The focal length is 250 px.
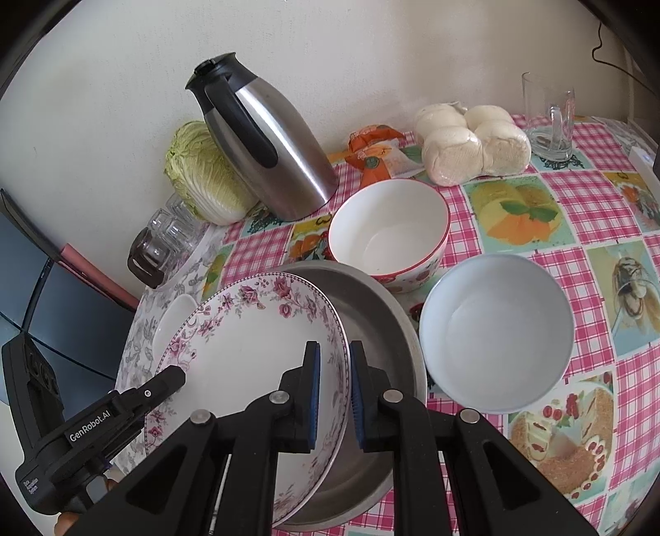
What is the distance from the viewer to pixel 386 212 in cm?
26.3

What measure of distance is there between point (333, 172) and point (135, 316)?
60.9 cm

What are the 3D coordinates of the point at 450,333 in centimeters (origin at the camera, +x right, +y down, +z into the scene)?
(9.1, 3.8, 17.2)

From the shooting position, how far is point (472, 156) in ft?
0.75

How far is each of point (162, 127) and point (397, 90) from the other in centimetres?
51.2

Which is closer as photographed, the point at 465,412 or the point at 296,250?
the point at 465,412

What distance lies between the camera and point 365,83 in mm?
342

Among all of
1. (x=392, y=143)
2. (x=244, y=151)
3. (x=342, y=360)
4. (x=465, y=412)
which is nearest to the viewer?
(x=465, y=412)

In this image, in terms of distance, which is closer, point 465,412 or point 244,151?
point 465,412

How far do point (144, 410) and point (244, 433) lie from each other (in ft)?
0.41

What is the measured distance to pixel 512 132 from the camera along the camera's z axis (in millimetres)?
188

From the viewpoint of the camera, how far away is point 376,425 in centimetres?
7.0

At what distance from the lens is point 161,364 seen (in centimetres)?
17.6

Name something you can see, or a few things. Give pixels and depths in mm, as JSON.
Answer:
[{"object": "floral plate", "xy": [255, 342], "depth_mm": 181}]

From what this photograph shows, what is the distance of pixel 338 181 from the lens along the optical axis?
15.00 inches

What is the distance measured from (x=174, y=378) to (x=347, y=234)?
0.21 metres

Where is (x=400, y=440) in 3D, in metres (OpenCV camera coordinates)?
(0.020, 0.044, 0.060)

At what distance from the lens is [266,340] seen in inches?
6.96
